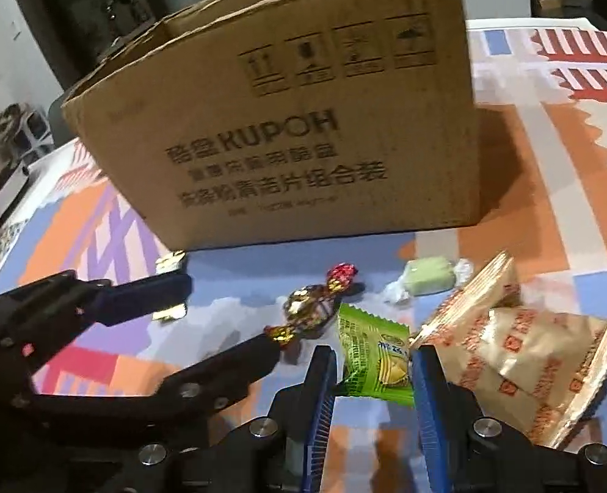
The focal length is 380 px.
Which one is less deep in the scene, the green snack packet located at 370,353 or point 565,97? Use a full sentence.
Of the green snack packet located at 370,353 and point 565,97, nearest the camera position is the green snack packet located at 370,353.

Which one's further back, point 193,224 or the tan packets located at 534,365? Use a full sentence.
Of point 193,224 and the tan packets located at 534,365, the one sitting further away is point 193,224.

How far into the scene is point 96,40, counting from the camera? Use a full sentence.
The distance from the camera to point 96,40 comes out to 226.9 centimeters.

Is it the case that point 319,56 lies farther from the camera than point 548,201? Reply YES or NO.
NO.

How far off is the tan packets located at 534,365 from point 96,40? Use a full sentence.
The actual distance between point 96,40 and the tan packets located at 534,365 is close to 320.1 centimeters.

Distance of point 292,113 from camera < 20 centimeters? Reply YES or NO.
YES.

